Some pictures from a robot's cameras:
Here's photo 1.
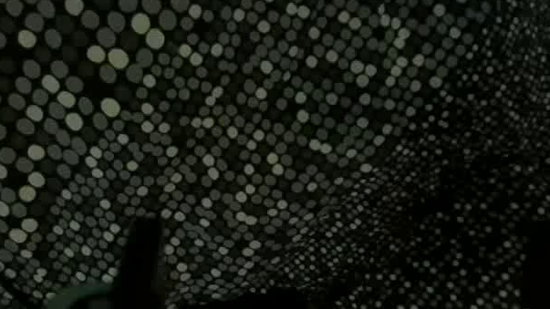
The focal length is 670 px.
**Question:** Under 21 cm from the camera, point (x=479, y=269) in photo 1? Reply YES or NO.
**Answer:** NO

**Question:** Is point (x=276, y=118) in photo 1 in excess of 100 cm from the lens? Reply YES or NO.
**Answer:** NO

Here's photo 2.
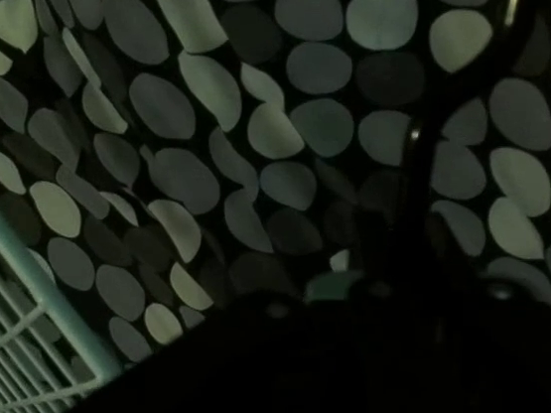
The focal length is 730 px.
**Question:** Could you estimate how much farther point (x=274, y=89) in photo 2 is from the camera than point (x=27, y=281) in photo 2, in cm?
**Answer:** 13.0 cm

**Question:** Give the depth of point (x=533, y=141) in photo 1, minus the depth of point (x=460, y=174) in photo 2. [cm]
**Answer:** 17.2 cm

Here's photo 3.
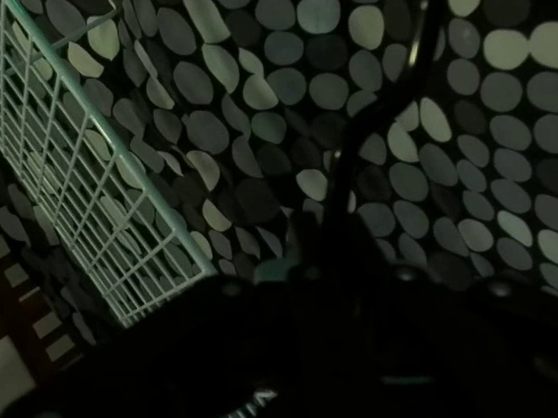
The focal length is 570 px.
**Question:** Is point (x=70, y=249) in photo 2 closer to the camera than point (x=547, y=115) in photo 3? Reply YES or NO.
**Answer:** NO

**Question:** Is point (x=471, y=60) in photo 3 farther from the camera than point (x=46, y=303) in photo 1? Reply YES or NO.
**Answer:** NO

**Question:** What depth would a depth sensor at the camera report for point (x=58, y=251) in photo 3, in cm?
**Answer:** 114.2 cm

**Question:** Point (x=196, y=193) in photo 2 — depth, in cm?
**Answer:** 42.1 cm

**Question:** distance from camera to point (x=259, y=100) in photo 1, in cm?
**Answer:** 47.1 cm

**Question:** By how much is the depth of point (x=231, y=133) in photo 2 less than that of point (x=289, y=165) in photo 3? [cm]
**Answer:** 9.7 cm

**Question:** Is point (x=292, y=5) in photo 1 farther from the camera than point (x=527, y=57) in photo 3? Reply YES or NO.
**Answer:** YES

